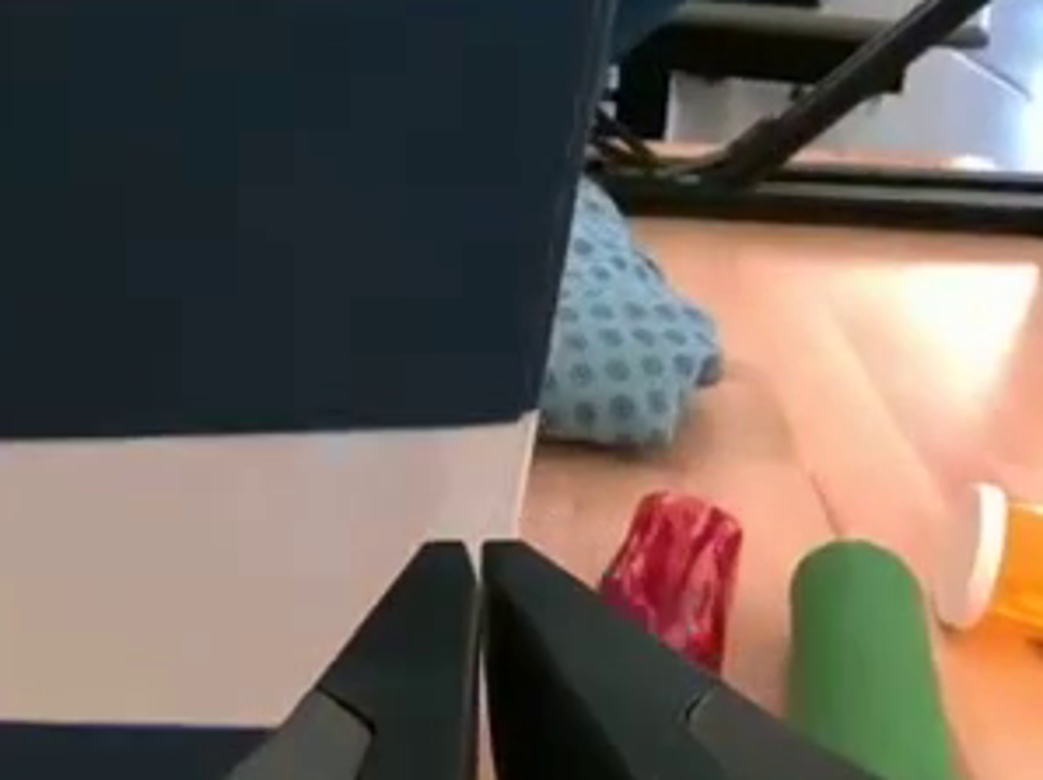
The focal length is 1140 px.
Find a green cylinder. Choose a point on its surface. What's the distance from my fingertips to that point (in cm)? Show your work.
Where the fingertips would meet: pixel (464, 579), depth ~ 11.0 cm
Green cylinder: pixel (866, 711), depth ~ 28.9 cm
Ahead = object depth - fingertip depth = 28.9 - 11.0 = 17.9 cm
Right of the fingertips ~ 12.0 cm
Down from the fingertips ~ 6.6 cm
Total distance = sqrt(ahead**2 + right**2 + down**2) = sqrt(17.9**2 + 12.0**2 + 6.6**2) = 22.5 cm
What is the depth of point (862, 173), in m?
0.748
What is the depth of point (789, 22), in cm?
101.7
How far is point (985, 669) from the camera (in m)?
0.349
